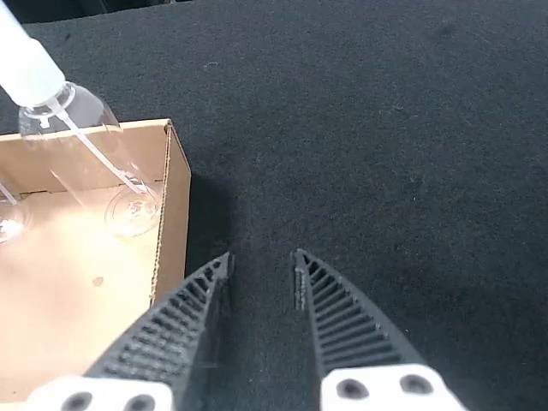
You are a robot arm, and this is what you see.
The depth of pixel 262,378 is 219mm.
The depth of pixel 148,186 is 275mm.
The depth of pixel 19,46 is 156mm.
